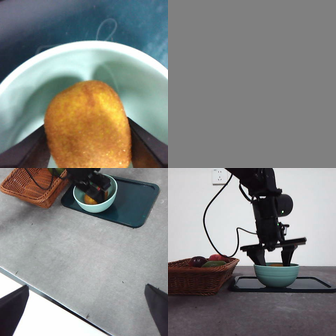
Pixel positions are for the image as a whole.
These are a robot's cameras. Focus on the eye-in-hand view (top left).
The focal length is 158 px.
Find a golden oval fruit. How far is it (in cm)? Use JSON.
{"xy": [88, 122], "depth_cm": 8.4}
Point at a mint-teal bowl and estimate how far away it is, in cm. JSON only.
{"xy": [81, 47], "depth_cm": 8.3}
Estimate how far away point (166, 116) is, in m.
0.107
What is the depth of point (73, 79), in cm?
11.7
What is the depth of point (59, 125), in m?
0.086
